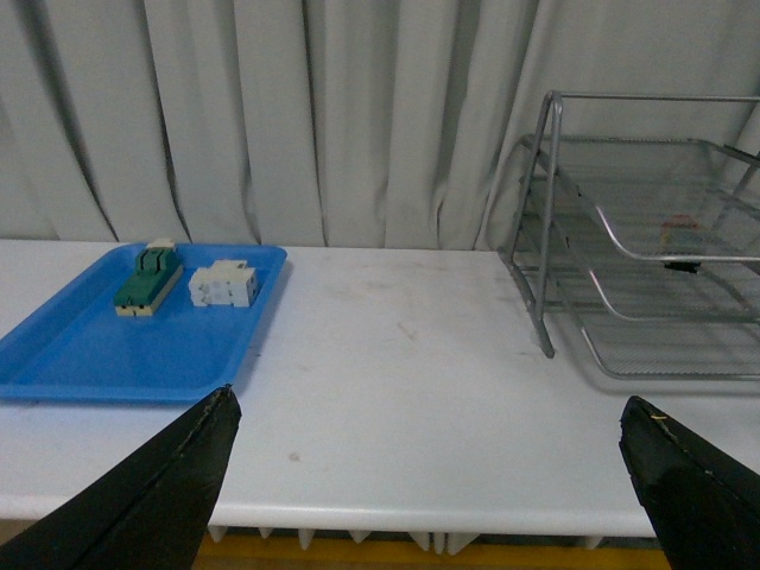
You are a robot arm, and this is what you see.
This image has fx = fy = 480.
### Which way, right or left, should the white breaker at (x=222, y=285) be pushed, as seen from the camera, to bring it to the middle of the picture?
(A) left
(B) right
(B)

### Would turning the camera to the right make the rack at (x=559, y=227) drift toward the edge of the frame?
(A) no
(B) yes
(A)

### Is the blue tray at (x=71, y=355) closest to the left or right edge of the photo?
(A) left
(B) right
(A)

